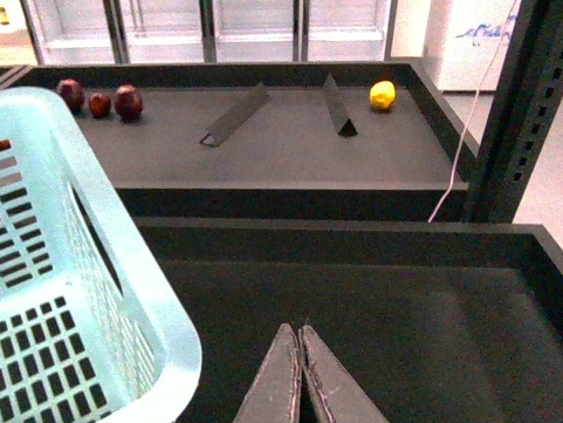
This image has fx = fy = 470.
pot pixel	Not visible.
the yellow fruit at <383, 94> rearward offset from the spot at <308, 346> (centimeters)	120
dark tray pixel	<410, 339>
